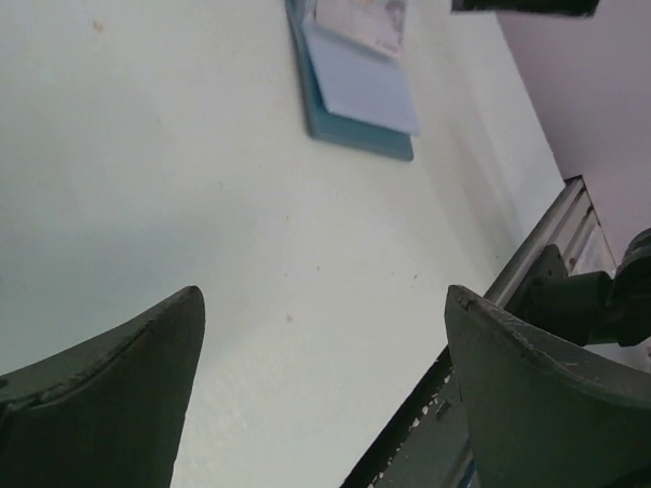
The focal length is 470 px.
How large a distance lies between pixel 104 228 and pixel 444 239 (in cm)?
25.4

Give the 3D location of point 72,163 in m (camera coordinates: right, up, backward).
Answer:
(-0.099, 0.032, -0.181)

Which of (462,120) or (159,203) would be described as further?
(462,120)

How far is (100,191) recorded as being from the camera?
186 millimetres

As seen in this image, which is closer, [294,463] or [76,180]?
[76,180]

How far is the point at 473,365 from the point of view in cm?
12.0

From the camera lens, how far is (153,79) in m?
0.215

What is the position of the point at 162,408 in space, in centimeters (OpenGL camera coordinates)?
(-3.9, -4.0, -11.2)

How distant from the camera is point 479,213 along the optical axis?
0.414 metres

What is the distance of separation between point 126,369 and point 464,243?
1.081ft

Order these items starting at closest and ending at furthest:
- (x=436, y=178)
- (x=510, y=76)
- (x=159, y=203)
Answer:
1. (x=159, y=203)
2. (x=436, y=178)
3. (x=510, y=76)

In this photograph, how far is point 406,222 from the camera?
331mm

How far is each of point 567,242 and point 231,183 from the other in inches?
18.26

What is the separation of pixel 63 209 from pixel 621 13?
653 millimetres

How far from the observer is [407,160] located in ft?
1.141

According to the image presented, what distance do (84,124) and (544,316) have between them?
0.379 meters

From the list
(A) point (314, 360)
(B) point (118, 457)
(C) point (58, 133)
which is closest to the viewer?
(B) point (118, 457)

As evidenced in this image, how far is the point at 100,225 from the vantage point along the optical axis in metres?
0.183

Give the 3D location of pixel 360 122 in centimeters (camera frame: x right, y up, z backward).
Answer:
(2.3, 8.0, -30.5)

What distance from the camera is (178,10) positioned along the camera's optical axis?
23.4 cm

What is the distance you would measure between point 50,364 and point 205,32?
206 mm

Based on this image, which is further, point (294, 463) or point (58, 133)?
point (294, 463)

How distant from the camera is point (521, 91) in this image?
57.1 centimetres
